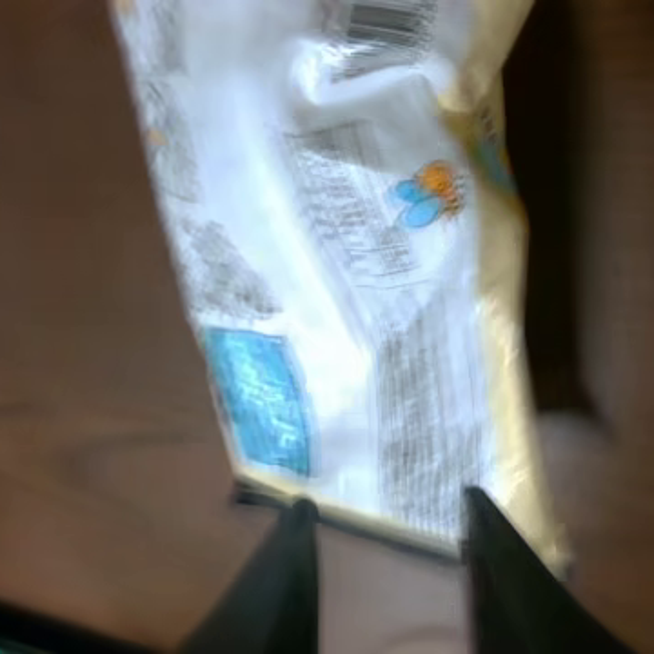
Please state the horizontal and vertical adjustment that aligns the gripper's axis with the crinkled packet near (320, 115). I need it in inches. Left by 0.5 in; up by 2.3 in.
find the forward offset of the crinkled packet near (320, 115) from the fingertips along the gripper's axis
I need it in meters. Approx. 0.083 m.
